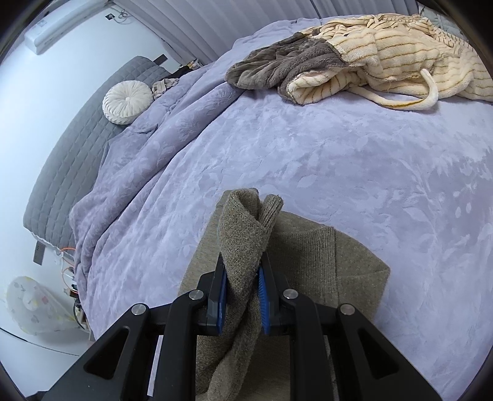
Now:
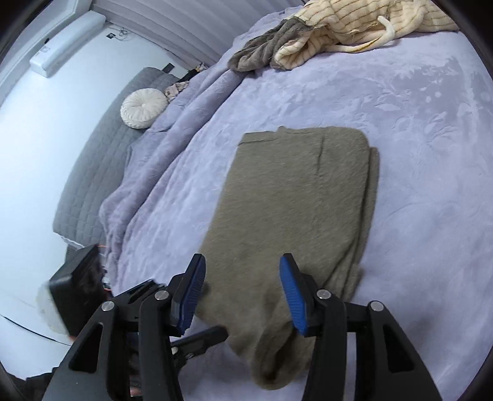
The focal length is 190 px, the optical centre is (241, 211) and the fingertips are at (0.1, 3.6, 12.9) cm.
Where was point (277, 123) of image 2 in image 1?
[279, 187]
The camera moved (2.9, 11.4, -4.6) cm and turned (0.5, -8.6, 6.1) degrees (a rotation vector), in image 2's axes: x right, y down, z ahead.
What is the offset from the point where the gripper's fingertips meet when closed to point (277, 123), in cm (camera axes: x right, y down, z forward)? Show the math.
Same point in image 1: (279, 187)
Lens distortion: too large to triangulate
Depth ≈ 30.2 cm
Right of the camera ≈ 6.2 cm
Down from the camera ≈ -15.3 cm
Offset = (right, down, depth) - fingertips = (6.2, -15.3, 30.2) - (0.1, 3.6, 12.9) = (6.1, -18.9, 17.3) cm
Between the fingers? no
